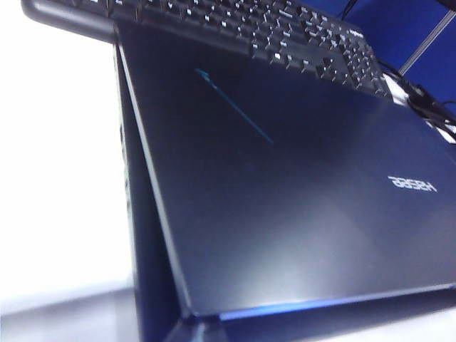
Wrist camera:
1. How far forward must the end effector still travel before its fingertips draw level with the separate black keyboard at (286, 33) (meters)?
0.356 meters
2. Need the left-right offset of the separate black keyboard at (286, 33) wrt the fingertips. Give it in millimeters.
right 68 millimeters
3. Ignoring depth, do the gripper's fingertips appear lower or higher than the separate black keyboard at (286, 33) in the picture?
lower
